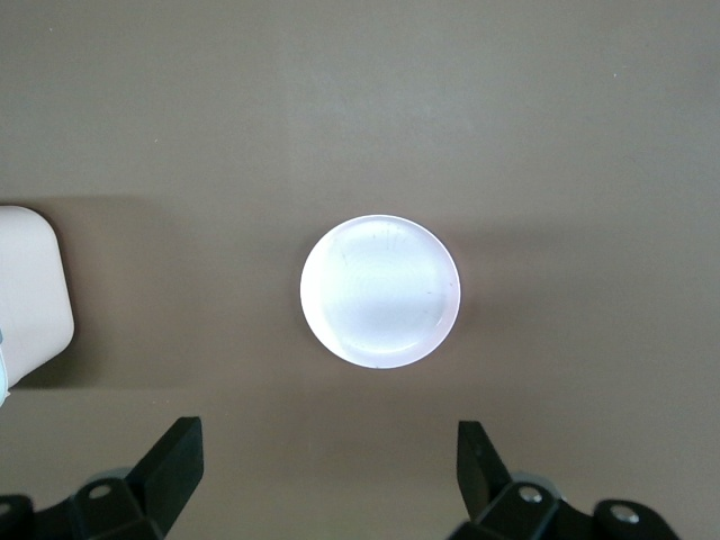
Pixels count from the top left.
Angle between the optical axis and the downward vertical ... 14°
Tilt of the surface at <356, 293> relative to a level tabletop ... 1°
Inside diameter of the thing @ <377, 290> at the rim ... 17.1 cm
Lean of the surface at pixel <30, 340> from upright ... 11°
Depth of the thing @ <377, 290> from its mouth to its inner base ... 1.1 cm
